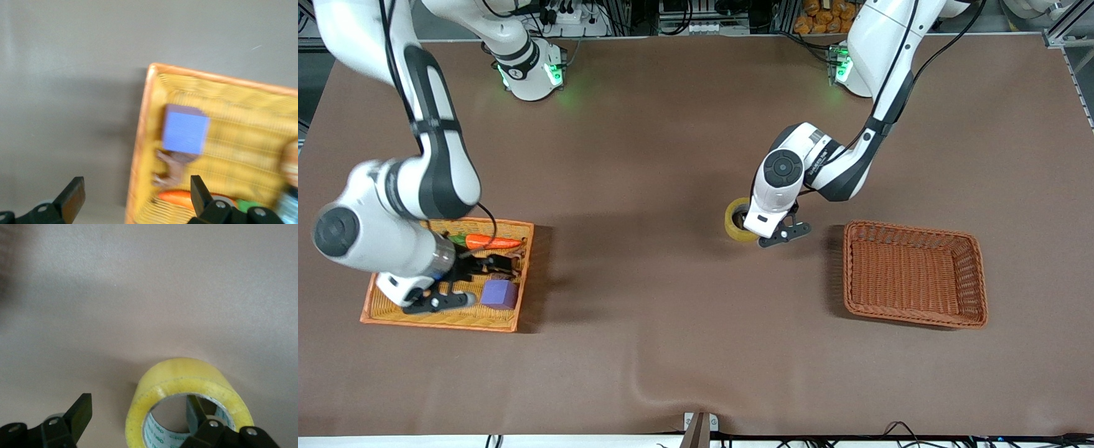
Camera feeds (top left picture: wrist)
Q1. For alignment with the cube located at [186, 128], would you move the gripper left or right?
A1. right

